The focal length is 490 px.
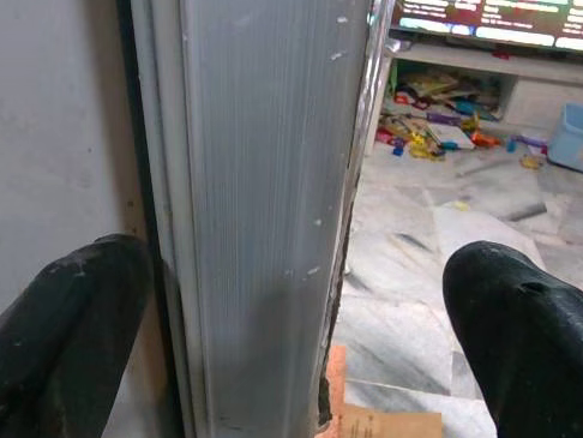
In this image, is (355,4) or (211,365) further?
(211,365)

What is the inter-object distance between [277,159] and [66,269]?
0.040 m

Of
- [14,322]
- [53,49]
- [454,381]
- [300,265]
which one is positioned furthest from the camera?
[454,381]

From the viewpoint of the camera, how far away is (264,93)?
0.083m

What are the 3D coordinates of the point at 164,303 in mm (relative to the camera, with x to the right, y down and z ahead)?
(-32, 21, 120)

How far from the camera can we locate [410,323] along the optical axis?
45.69 inches

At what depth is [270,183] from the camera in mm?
93

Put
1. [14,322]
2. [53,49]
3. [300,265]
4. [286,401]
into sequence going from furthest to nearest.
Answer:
[286,401] > [300,265] > [53,49] > [14,322]

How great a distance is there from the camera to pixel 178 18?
78 millimetres

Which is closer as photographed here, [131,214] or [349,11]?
[349,11]

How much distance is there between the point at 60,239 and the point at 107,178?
0.016m

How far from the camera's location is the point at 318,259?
0.121 m

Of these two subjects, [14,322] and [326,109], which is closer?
[14,322]

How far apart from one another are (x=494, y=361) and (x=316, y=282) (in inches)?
2.28

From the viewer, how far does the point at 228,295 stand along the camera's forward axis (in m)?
0.110

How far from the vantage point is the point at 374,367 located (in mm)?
1059

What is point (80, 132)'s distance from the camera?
93mm

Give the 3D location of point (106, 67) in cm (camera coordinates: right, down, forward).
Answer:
(-3.4, -2.8, 8.9)

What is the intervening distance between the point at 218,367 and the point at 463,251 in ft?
0.218

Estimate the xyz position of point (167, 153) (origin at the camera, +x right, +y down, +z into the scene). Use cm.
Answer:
(-2.4, -1.3, 9.4)

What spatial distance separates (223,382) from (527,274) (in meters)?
0.081

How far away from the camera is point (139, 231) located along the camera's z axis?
0.336 feet

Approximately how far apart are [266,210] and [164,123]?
26mm
